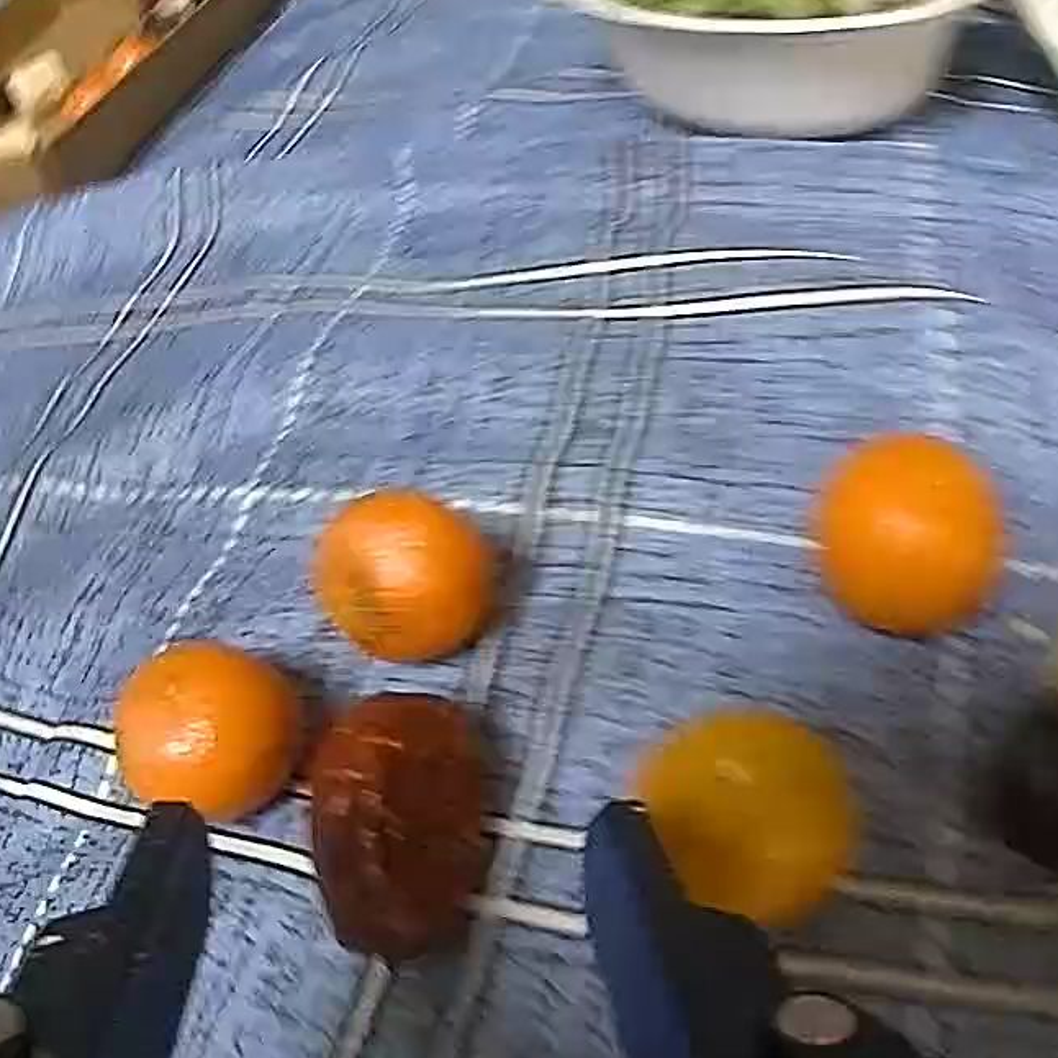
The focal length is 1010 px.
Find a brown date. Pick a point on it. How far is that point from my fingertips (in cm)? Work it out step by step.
Where the fingertips would meet: at (404, 839), depth ~ 12.9 cm
Brown date: at (397, 840), depth ~ 14.5 cm
Ahead = object depth - fingertip depth = 14.5 - 12.9 = 1.6 cm
Right of the fingertips ~ -0.1 cm
Down from the fingertips ~ 0.5 cm
Distance = sqrt(ahead**2 + right**2 + down**2) = sqrt(1.6**2 + (-0.1)**2 + 0.5**2) = 1.7 cm
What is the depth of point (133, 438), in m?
0.260
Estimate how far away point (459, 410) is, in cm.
23.1
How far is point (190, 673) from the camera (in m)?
0.171
